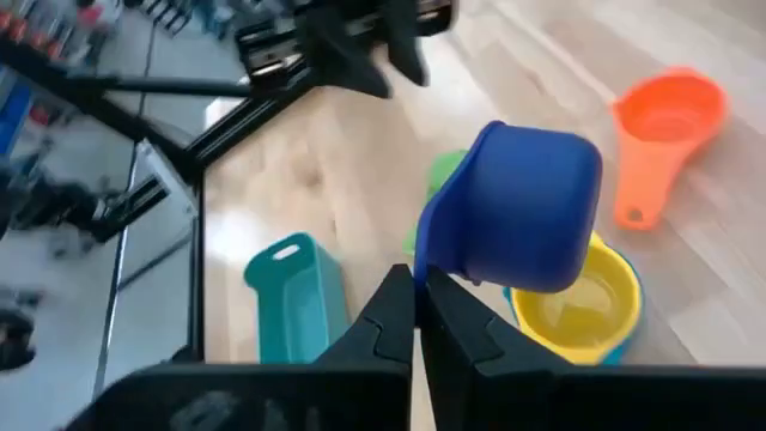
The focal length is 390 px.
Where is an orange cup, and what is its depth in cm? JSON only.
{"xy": [668, 113], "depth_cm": 33.2}
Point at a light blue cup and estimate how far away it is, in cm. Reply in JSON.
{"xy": [293, 275], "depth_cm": 46.9}
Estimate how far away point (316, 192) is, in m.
0.53
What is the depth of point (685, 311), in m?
0.28
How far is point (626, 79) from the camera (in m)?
0.37
